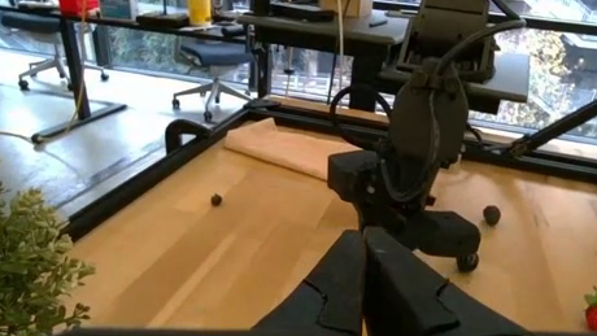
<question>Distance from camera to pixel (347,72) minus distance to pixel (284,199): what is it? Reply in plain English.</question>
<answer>Along the optical axis, pixel (347,72) lies beyond pixel (284,199) by 22.2 inches.</answer>
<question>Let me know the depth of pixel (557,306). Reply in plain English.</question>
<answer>Relative to the camera, pixel (557,306) sits at a depth of 16.8 inches.</answer>
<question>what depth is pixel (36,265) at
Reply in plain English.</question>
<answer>The distance from the camera to pixel (36,265) comes out to 9.3 inches.</answer>
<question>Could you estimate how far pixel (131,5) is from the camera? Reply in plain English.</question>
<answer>Looking through the camera, pixel (131,5) is about 96.2 inches away.</answer>
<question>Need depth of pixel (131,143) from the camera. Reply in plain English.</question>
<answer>Pixel (131,143) is at a depth of 122.4 inches.</answer>
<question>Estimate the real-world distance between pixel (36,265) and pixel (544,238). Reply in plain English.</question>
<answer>The direct distance between pixel (36,265) and pixel (544,238) works out to 22.5 inches.</answer>
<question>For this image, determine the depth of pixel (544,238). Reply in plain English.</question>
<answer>Seen from the camera, pixel (544,238) lies at a depth of 21.5 inches.</answer>
